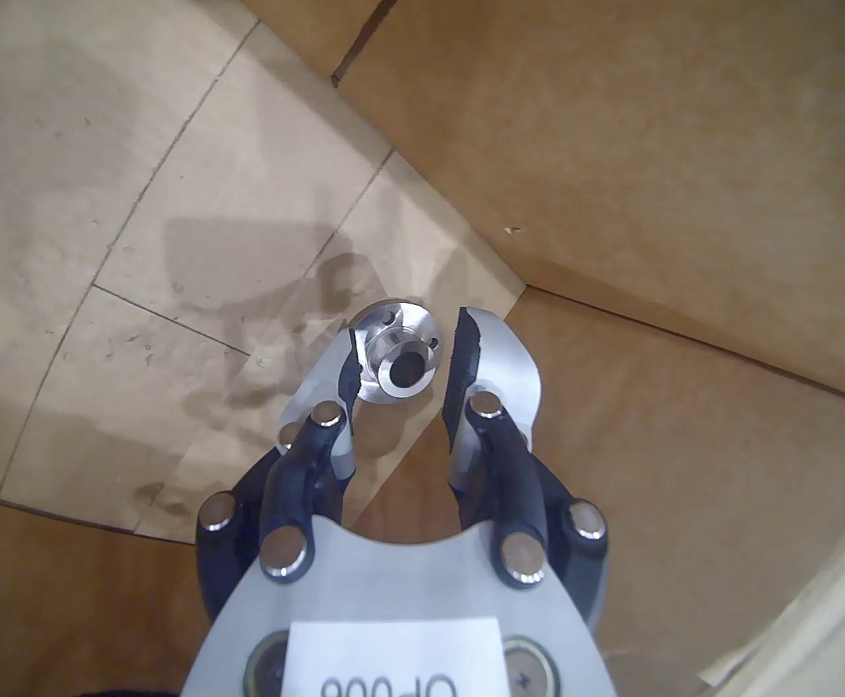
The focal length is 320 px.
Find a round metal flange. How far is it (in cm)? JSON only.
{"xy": [397, 334], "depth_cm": 14.8}
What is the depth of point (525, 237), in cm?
13.4
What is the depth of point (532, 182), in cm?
9.5
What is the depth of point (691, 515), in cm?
9.5
